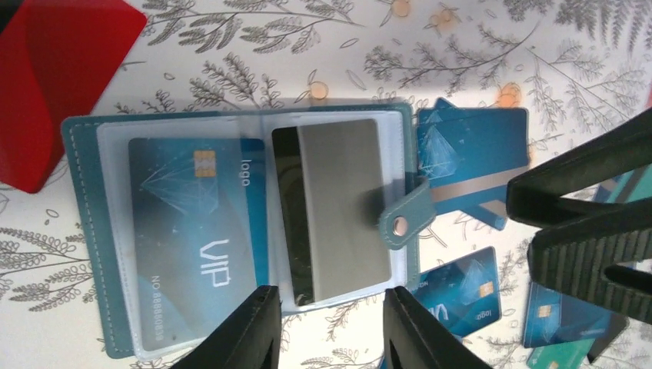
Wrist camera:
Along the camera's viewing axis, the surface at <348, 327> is 19 cm out.
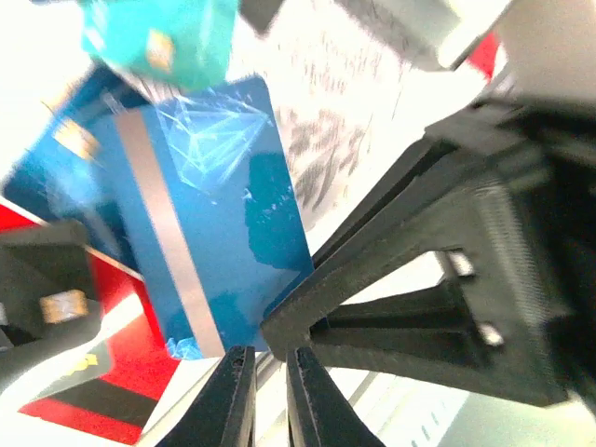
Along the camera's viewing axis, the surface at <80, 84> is 12 cm out.
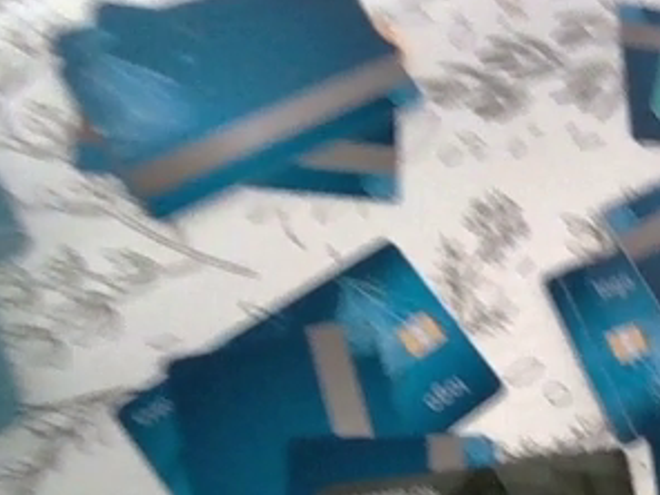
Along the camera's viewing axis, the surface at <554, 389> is 26 cm out.
